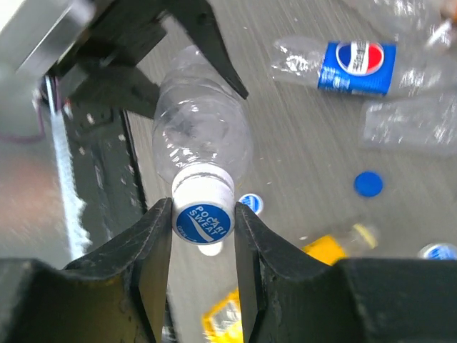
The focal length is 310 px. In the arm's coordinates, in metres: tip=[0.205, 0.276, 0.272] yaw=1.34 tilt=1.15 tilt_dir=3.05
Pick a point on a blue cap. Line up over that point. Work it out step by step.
Blue cap: at (368, 184)
Spot straight below the gripper: (203, 207)
Error right in the picture ≈ 0.122 m
Error up in the picture ≈ 0.053 m
Picture right, in the arm's axes = (cos(yaw), sin(yaw)) = (cos(1.34), sin(1.34)) = (0.229, 0.973)
Picture up, in the arm's axes = (-sin(yaw), cos(yaw)) = (-0.973, 0.229)
Move = error right × picture right + error up × picture up = 0.122 × (0.229, 0.973) + 0.053 × (-0.973, 0.229) = (-0.024, 0.131) m
New position = tip + move = (0.205, 0.276) + (-0.024, 0.131) = (0.181, 0.407) m
Length of the move = √((-0.024)² + 0.131²) = 0.133 m
Lined up before the move (within 0.02 m)? 0.133 ≥ 0.02, so no
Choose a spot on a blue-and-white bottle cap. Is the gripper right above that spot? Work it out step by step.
Blue-and-white bottle cap: at (202, 184)
Spot straight below the gripper: (203, 207)
Error right in the picture ≈ 0.004 m
Error up in the picture ≈ 0.008 m
Picture right, in the arm's axes = (cos(yaw), sin(yaw)) = (cos(1.34), sin(1.34)) = (0.229, 0.973)
Picture up, in the arm's axes = (-sin(yaw), cos(yaw)) = (-0.973, 0.229)
Move = error right × picture right + error up × picture up = 0.004 × (0.229, 0.973) + 0.008 × (-0.973, 0.229) = (-0.007, 0.006) m
New position = tip + move = (0.205, 0.276) + (-0.007, 0.006) = (0.198, 0.282) m
Length of the move = √((-0.007)² + 0.006²) = 0.009 m
Lined up (within 0.02 m)? 0.009 < 0.02, so yes
